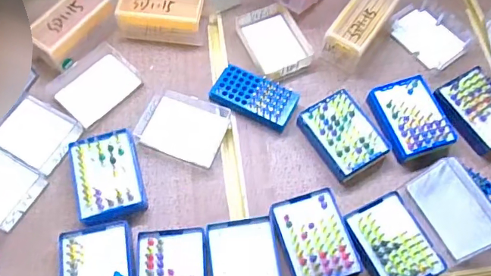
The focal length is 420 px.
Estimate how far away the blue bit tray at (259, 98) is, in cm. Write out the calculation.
Edge pixels: (217, 79), (292, 114)
True size ≈ 11.4 cm
Size in pixels = √((292 − 217)² + (114 − 79)²) = 83 px
Distance = focal length × true size ÷ size in pixels = 420 × 11.4 ÷ 83 = 57.7 cm
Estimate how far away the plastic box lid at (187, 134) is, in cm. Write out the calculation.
Edge pixels: (143, 112), (222, 140)
True size ≈ 11.4 cm
Size in pixels = √((222 − 143)² + (140 − 112)²) = 84 px
Distance = focal length × true size ÷ size in pixels = 420 × 11.4 ÷ 84 = 57.0 cm
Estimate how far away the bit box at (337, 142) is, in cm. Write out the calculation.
Edge pixels: (318, 101), (368, 167)
True size ≈ 11.0 cm
Size in pixels = √((368 − 318)² + (167 − 101)²) = 83 px
Distance = focal length × true size ÷ size in pixels = 420 × 11.0 ÷ 83 = 55.7 cm
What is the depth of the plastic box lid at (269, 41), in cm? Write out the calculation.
Edge pixels: (257, 9), (292, 73)
True size ≈ 11.0 cm
Size in pixels = √((292 − 257)² + (73 − 9)²) = 73 px
Distance = focal length × true size ÷ size in pixels = 420 × 11.0 ÷ 73 = 63.3 cm
